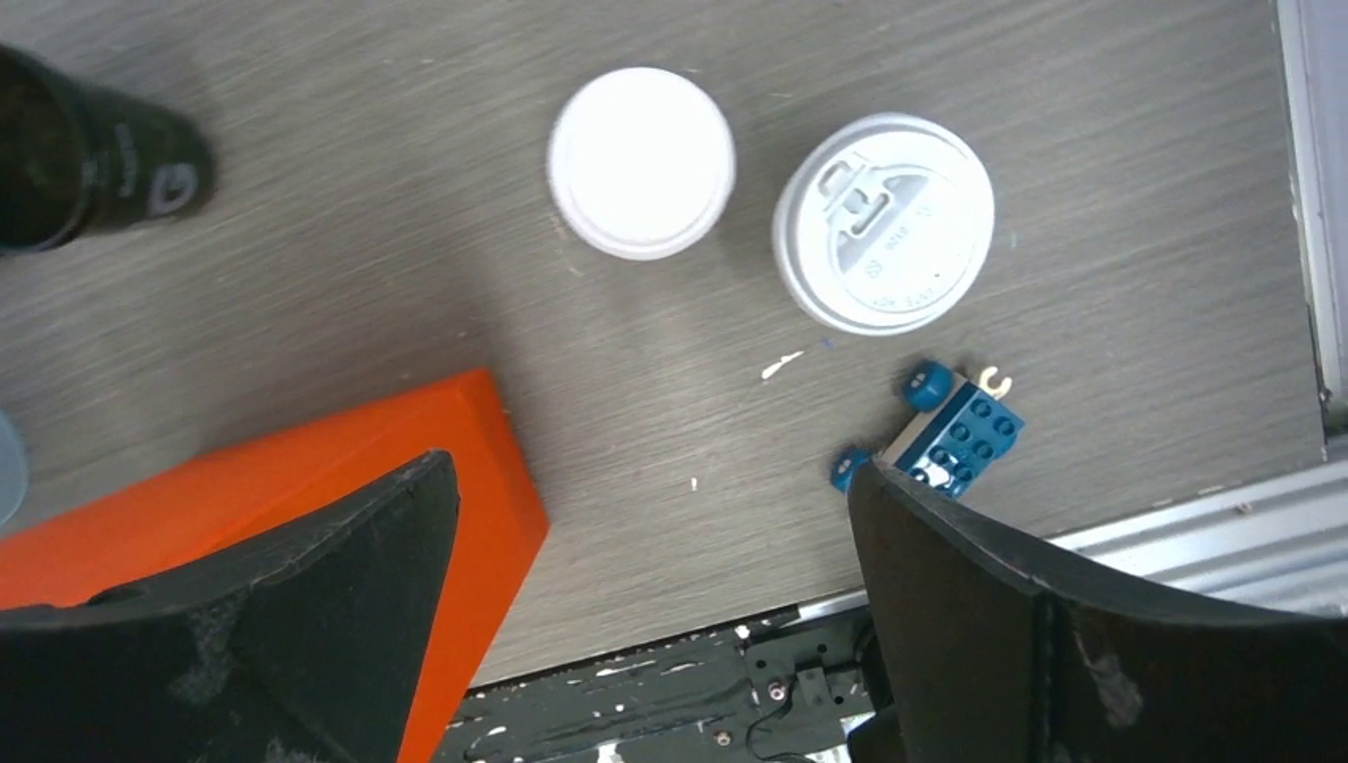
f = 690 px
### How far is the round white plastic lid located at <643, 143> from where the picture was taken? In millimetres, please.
346 mm

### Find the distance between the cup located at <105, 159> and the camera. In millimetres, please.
304 mm

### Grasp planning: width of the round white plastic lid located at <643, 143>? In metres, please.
0.092 m

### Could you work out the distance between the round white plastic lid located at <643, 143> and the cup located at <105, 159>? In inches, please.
9.6 in

